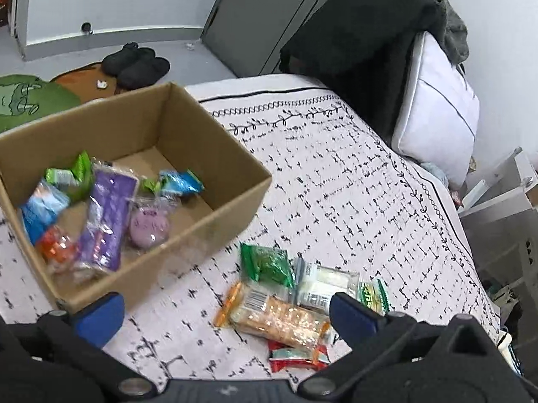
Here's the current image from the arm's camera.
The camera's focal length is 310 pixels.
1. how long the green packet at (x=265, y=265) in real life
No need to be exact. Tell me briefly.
I'd put the green packet at (x=265, y=265) at 51 mm.
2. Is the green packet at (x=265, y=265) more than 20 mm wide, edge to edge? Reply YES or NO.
YES
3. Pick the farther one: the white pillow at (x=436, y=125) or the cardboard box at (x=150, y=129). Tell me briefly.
The white pillow, it's more distant.
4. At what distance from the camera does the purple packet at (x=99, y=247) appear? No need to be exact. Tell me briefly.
Roughly 242 mm.
